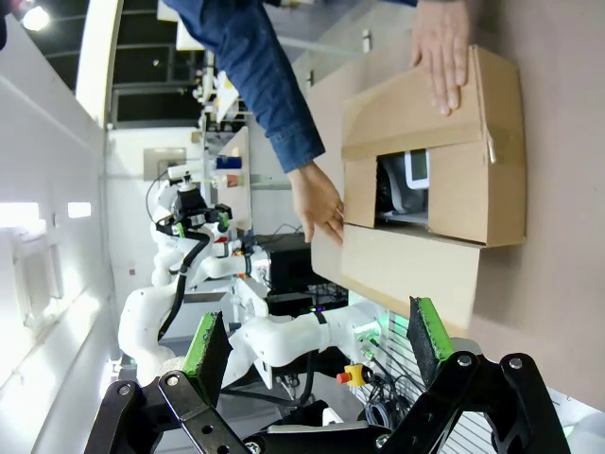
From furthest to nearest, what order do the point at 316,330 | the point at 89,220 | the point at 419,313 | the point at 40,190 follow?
the point at 89,220 → the point at 40,190 → the point at 316,330 → the point at 419,313

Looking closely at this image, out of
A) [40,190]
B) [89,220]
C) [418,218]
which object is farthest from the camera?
[89,220]

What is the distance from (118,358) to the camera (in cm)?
476.1

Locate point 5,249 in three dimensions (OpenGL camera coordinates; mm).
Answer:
(-2097, -102, -1768)

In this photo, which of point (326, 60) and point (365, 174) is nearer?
point (365, 174)

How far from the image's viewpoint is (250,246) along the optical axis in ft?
7.354

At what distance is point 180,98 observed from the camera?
556.9 cm

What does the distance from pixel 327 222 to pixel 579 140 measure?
480mm

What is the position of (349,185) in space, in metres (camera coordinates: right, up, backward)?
(0.090, 0.095, -0.664)

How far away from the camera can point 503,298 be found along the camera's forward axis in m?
0.449

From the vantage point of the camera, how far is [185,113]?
5.673 m

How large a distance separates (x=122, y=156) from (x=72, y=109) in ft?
6.586

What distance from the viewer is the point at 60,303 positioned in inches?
108.50

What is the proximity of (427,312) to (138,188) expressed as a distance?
20.474 feet

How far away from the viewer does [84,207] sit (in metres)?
3.988

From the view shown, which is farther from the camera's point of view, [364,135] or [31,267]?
[31,267]

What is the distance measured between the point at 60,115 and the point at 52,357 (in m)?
2.522

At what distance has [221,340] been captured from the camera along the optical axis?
13.9cm

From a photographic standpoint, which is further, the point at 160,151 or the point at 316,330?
the point at 160,151

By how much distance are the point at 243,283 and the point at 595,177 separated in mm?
2201

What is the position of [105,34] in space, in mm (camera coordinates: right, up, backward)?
(-3308, 3347, -4393)

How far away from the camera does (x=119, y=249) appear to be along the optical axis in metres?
5.562

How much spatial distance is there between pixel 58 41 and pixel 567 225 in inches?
259.42
